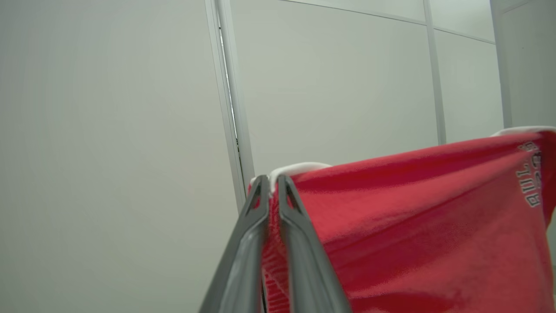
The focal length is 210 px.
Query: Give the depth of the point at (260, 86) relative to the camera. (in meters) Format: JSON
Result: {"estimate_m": 0.680}
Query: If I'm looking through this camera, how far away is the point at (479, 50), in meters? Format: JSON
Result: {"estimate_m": 1.135}
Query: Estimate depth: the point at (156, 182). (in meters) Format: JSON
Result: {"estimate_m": 0.556}
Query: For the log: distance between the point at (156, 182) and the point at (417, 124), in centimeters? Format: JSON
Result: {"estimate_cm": 107.9}
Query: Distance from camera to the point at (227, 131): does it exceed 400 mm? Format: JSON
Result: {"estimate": true}
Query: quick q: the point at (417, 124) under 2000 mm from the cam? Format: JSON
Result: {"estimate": true}
